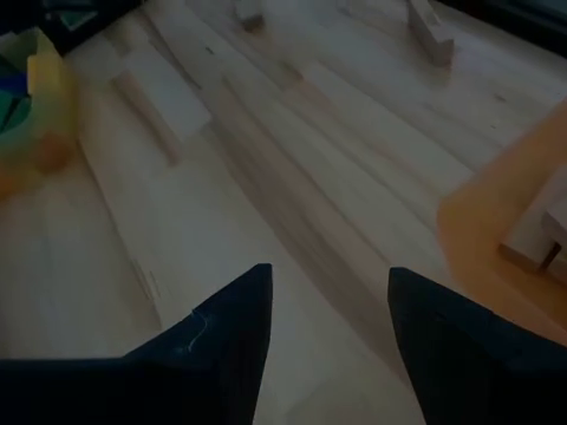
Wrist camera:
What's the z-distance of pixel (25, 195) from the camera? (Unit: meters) roughly 0.426 m
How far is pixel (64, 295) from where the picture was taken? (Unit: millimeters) roughly 339 mm
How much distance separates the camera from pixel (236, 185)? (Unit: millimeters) roughly 341 mm
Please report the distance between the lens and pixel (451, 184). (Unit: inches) roughly 11.0 in
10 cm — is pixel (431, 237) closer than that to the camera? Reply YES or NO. NO
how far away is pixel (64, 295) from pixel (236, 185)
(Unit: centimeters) roughly 17.7 cm
